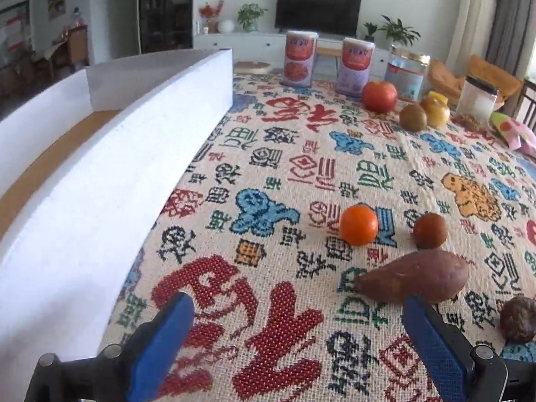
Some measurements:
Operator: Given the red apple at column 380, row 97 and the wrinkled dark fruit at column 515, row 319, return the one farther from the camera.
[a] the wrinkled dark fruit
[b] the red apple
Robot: b
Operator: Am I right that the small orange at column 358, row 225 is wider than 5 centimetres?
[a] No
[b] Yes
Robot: a
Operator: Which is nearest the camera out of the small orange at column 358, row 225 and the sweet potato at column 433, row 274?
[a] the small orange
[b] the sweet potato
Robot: b
